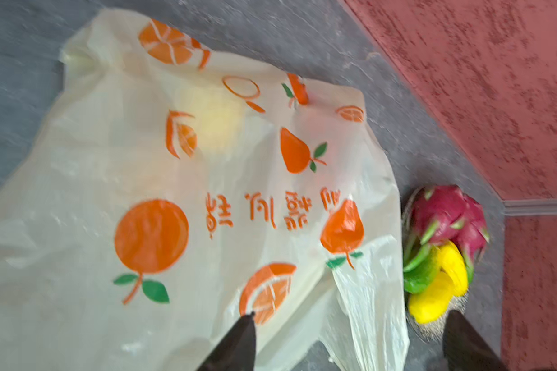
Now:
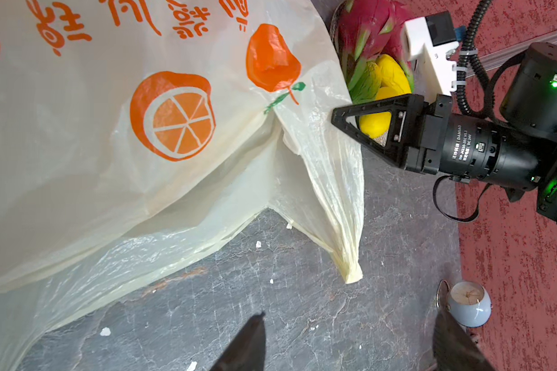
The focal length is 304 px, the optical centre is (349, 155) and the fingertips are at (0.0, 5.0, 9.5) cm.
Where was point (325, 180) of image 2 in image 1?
[366, 342]
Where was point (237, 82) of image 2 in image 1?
[313, 251]
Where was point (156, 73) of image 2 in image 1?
[265, 265]
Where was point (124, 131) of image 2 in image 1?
[233, 311]
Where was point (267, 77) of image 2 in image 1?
[333, 239]
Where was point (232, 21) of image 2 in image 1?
[325, 213]
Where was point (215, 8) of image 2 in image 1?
[316, 199]
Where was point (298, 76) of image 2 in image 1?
[359, 244]
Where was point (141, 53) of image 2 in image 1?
[261, 246]
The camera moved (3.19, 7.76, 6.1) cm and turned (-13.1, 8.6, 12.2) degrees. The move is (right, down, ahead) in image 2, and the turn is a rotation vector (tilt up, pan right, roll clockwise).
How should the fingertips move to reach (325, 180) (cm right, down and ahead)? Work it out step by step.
Match in image 1: (366, 342)
Lens distortion: small, but non-square pixels can throw off triangulation
Depth by eye ~ 27.6 cm
Right of the camera = (x - centre x) * depth / focal length = (325 - 349) * 27.6 / 304 = -2.2 cm
Down from the camera = (y - centre y) * depth / focal length = (180 - 155) * 27.6 / 304 = 2.3 cm
Offset = (right, down, depth) - fingertips = (-2.2, 2.3, 27.6) - (0.0, 5.0, 9.5) = (-2.2, -2.7, 18.1) cm
Between the fingers? no
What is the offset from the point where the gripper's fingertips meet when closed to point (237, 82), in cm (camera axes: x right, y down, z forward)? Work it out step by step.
Match in image 1: (313, 251)
Lens distortion: small, but non-square pixels can throw off triangulation
Depth by eye ~ 21.7 cm
Right of the camera ~ -8.0 cm
Down from the camera ~ -4.9 cm
Offset = (right, down, depth) - fingertips = (-8.0, -4.9, 21.7) - (0.0, 5.0, 9.5) = (-8.0, -9.9, 12.2) cm
Between the fingers? no
